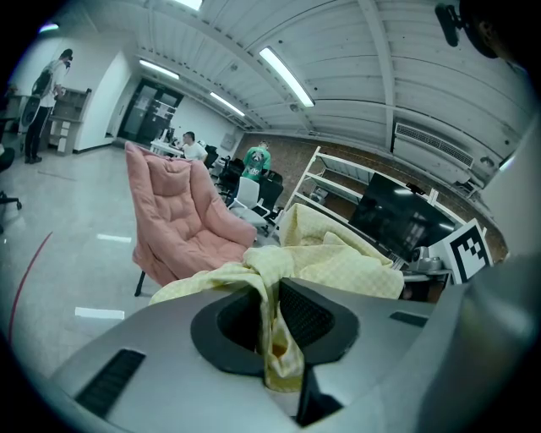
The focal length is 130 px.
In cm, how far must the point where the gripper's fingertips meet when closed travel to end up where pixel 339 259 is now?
7.6

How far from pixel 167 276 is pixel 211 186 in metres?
0.660

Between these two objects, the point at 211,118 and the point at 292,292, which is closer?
the point at 292,292

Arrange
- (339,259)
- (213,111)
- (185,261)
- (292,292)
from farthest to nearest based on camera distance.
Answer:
(213,111) > (185,261) > (339,259) > (292,292)

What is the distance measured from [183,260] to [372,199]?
5.716 feet

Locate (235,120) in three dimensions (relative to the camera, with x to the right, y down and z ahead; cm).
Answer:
(-144.7, -379.5, 433.8)

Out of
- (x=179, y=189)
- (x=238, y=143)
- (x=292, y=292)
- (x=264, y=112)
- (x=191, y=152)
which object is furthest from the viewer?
(x=238, y=143)

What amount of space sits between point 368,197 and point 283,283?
1.643 metres

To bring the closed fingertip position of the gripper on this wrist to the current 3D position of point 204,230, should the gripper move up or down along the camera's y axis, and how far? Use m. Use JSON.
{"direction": "down", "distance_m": 0.056}

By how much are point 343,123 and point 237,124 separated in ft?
13.497

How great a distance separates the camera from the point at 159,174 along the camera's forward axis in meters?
0.481

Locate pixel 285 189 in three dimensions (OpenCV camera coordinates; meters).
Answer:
(0.359, -0.651, 3.263)

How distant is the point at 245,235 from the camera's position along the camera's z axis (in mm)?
878

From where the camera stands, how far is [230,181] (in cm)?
331.2

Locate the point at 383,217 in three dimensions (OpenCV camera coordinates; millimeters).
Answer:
(1271, 33, 1177)

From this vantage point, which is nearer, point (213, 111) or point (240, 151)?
point (213, 111)

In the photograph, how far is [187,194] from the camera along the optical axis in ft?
2.439

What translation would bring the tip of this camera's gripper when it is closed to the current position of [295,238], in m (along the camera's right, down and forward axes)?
(0.031, -0.016, 0.091)

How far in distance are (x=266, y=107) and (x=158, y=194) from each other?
3.918 m

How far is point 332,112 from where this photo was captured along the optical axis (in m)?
2.014

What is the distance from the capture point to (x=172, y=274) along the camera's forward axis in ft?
1.375

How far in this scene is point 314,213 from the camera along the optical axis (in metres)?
0.200

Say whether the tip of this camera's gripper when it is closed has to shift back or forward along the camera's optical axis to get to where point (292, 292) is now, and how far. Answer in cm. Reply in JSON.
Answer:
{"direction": "back", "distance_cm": 2.3}

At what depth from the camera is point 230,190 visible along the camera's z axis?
10.892 feet

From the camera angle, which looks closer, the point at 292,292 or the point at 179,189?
the point at 292,292

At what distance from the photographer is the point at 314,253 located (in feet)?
0.465

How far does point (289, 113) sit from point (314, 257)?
3.893 m
